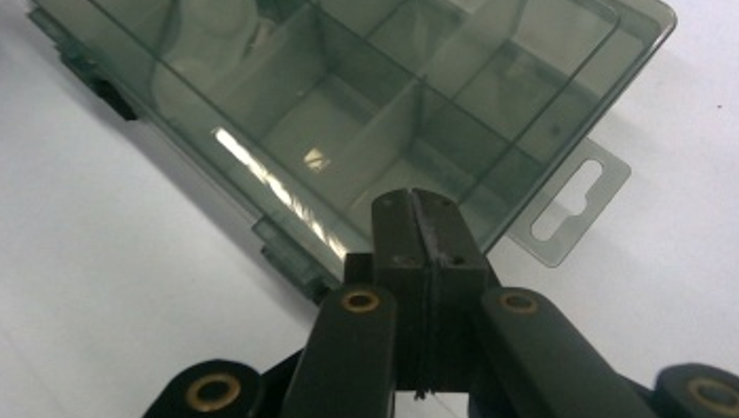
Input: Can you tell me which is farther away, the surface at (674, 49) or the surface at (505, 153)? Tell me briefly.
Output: That would be the surface at (674, 49).
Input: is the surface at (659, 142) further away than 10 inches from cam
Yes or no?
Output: no
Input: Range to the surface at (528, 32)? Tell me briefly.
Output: It's roughly 7.4 inches from the lens.
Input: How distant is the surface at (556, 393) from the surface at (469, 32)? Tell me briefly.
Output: They're about 5.2 inches apart.
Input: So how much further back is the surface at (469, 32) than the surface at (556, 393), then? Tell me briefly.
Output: That's about 4.1 inches.
